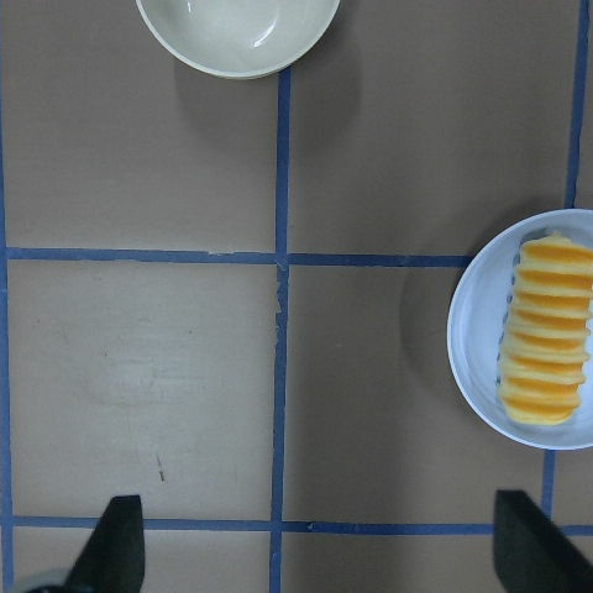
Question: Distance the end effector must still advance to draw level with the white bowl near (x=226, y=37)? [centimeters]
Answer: 32.6 centimeters

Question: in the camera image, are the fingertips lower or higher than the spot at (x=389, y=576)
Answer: Higher

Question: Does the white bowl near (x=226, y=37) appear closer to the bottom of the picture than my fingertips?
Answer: No

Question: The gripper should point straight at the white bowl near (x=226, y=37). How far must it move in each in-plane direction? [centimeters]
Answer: Left by 5.0 centimeters, then up by 23.1 centimeters

